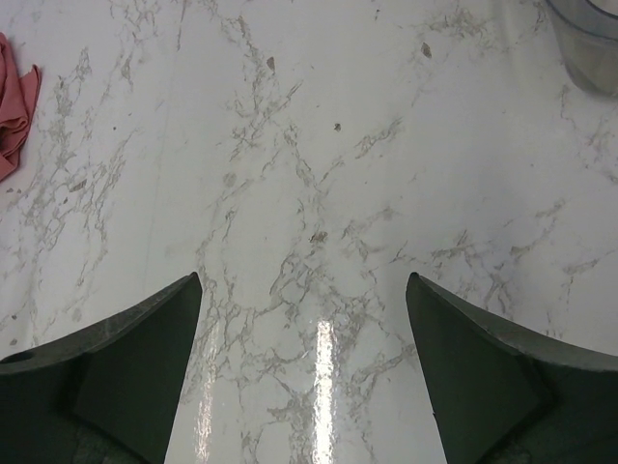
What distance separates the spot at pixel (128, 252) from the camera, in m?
~0.336m
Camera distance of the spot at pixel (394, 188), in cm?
~24.9cm
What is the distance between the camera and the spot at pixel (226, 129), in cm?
~32.3cm
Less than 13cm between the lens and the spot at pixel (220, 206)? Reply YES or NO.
NO
